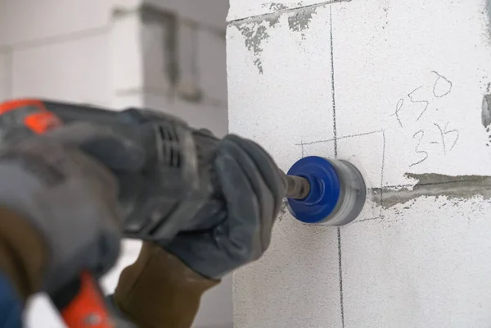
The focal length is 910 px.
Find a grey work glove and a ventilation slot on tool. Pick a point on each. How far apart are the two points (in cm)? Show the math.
Grey work glove: pixel (239, 211), depth ≈ 91.0 cm
Ventilation slot on tool: pixel (170, 146), depth ≈ 85.0 cm
Gap in the image plane ≈ 9.0 cm
Depth gap = 91.0 - 85.0 = 6.0 cm
Straight-line distance = sqrt(gap in the image plane^2 + depth gap^2) = sqrt(9.0^2 + 6.0^2) = 10.8 cm
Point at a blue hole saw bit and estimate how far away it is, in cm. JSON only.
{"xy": [325, 191], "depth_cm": 106.3}
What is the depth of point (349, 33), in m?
1.111
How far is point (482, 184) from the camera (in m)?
1.014
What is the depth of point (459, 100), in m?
1.030
